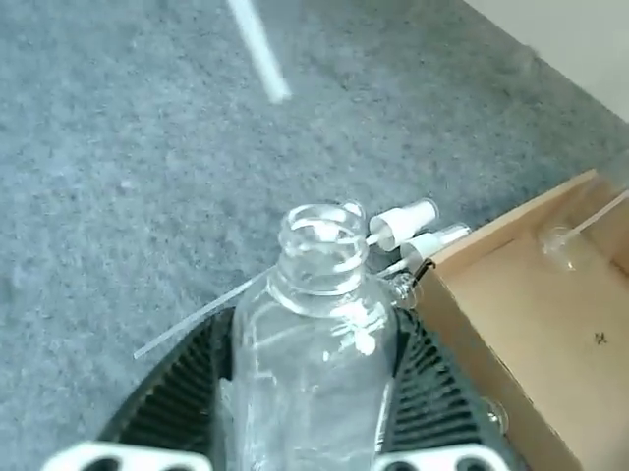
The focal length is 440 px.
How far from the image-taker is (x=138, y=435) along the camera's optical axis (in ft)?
0.26

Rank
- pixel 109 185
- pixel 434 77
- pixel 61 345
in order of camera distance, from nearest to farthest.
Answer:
pixel 61 345 → pixel 109 185 → pixel 434 77

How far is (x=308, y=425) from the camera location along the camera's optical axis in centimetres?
12.0

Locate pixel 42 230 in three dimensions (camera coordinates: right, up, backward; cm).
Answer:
(-15.1, 0.3, -23.8)

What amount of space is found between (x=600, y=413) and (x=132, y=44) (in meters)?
0.39

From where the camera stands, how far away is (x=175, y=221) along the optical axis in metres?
0.26

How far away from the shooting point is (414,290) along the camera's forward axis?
0.781ft

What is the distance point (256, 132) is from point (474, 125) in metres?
0.17

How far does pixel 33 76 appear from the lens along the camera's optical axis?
296mm

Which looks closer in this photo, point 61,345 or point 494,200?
point 61,345

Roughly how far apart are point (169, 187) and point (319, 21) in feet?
0.71

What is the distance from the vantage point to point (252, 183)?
280mm

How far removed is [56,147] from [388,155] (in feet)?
0.69

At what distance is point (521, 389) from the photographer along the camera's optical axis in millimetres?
197

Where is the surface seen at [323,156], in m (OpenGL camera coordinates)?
(-0.001, 0.054, -0.302)

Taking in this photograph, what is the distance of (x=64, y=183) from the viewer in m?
0.26

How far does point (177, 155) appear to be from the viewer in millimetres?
281

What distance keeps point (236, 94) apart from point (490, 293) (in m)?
0.22

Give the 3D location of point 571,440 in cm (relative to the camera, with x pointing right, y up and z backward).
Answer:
(12.6, -10.5, -22.7)

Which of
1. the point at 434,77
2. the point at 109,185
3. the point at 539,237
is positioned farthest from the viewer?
the point at 434,77

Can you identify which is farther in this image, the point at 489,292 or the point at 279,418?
the point at 489,292

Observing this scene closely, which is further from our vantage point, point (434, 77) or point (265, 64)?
point (434, 77)
